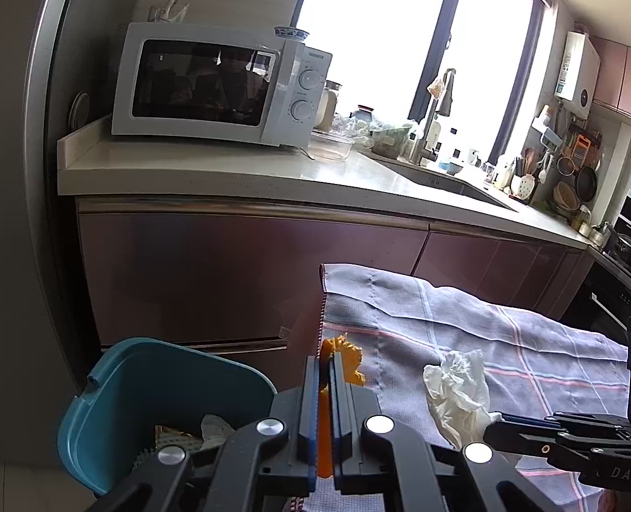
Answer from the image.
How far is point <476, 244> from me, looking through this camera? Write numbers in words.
Eight hundred twelve millimetres.
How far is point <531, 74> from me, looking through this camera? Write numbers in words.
One thousand three hundred forty-nine millimetres.
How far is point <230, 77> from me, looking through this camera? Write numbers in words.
Five hundred fifty-four millimetres.
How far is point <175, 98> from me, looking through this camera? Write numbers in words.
Five hundred forty millimetres.
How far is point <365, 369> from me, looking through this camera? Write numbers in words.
Two hundred eighty-three millimetres.
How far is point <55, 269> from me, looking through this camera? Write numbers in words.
Three hundred ninety-one millimetres.
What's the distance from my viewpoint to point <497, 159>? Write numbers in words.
One thousand six hundred thirty-four millimetres.
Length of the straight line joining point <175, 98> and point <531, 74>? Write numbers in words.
One thousand nine hundred thirty-three millimetres.
